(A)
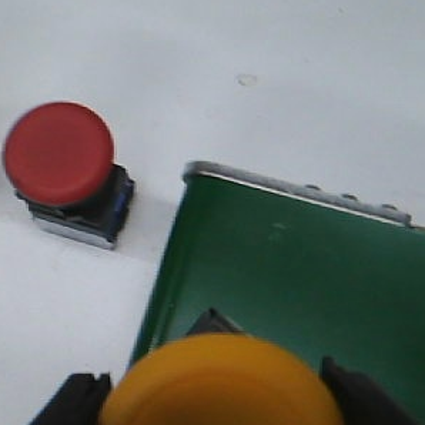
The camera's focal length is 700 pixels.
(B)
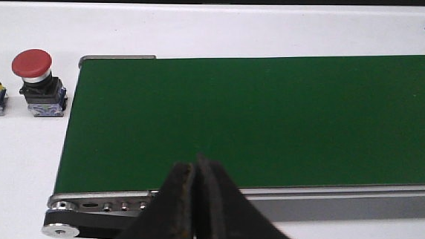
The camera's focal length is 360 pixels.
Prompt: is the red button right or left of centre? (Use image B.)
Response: left

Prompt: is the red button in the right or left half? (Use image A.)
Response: left

